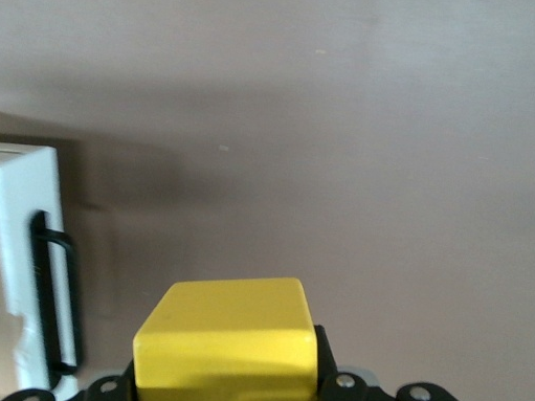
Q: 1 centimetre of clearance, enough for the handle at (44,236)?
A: Nope
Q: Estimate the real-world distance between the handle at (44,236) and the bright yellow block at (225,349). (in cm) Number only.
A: 32.6
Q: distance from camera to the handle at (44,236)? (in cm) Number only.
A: 37.4
